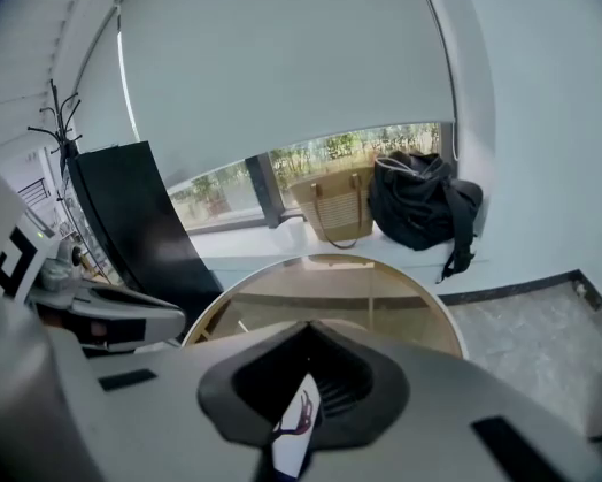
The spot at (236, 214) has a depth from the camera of 1246 mm.
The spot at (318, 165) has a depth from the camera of 964 mm.
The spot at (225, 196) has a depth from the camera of 1264 mm.
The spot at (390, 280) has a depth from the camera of 411 mm.
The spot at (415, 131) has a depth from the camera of 649 mm.
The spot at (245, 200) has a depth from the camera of 1257 mm.
